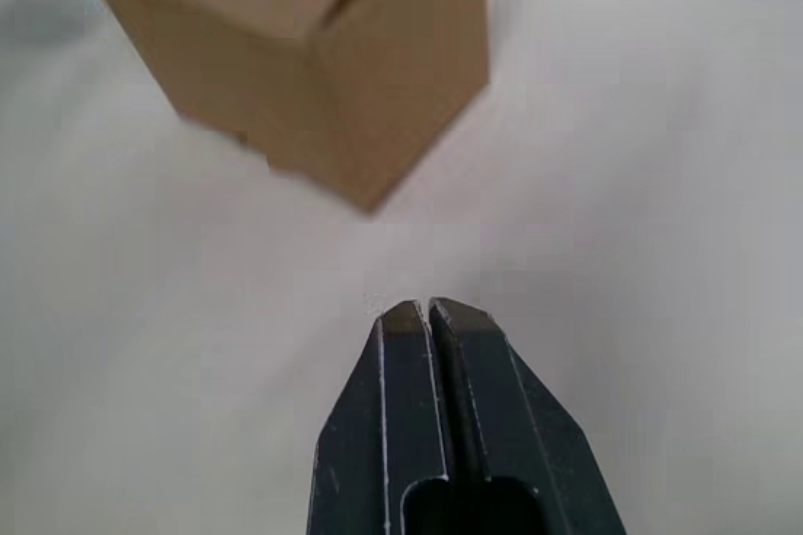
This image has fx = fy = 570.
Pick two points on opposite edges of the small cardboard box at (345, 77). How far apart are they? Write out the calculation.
Actual span ≈ 11.0 cm
Edges: (154, 77), (488, 77)
Apparent span = 488 − 154 = 334 px
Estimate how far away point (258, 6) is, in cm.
12.9
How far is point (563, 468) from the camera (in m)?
0.061
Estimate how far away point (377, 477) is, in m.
0.061
